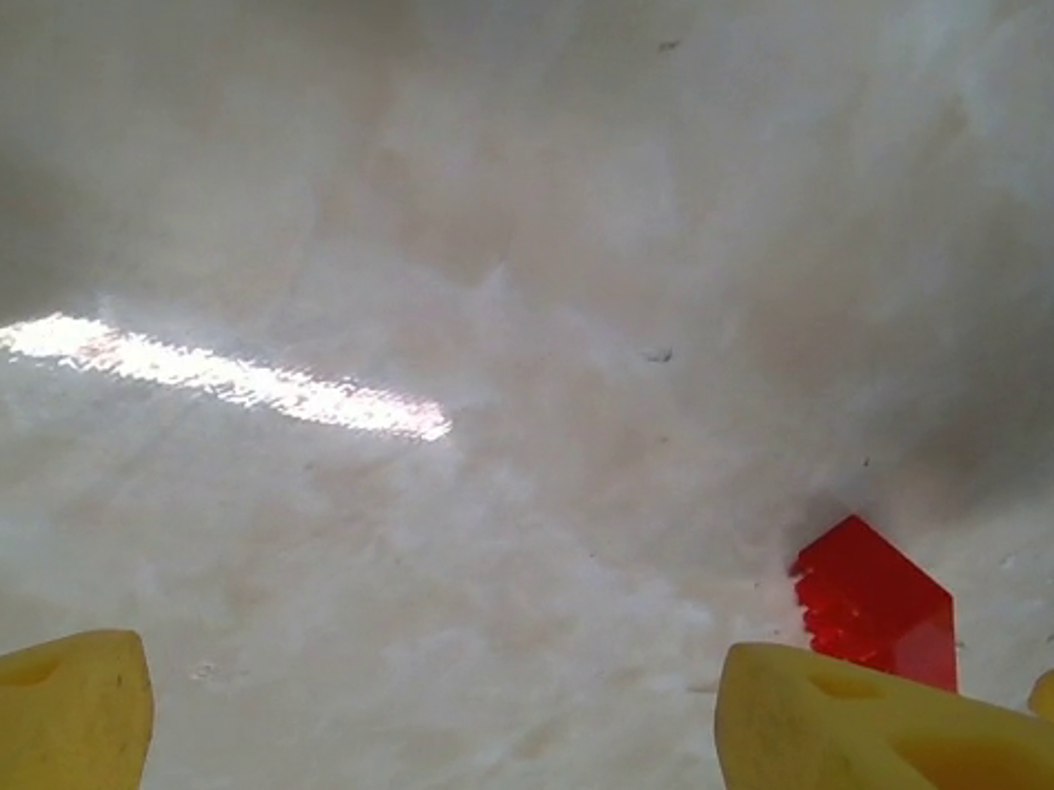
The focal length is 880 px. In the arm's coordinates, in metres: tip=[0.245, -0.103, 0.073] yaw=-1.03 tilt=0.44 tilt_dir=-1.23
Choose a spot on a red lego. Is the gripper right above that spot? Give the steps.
Red lego: pixel (875, 611)
Going straight down, the gripper lands at: (277, 396)
Error right in the picture ≈ 0.134 m
Error up in the picture ≈ -0.083 m
Picture right, in the arm's axes = (cos(yaw), sin(yaw)) = (cos(-1.03), sin(-1.03)) = (0.515, -0.857)
Picture up, in the arm's axes = (-sin(yaw), cos(yaw)) = (0.857, 0.515)
Move = error right · picture right + error up · picture up = 0.134 · (0.515, -0.857) + (-0.083) · (0.857, 0.515) = (-0.002, -0.158) m
Goal = tip + move = (0.245, -0.103) + (-0.002, -0.158) = (0.243, -0.261) m
Distance to move = √((-0.002)² + (-0.158)²) = 0.158 m
Lined up (within 0.02 m)? 0.158 ≥ 0.02, so no
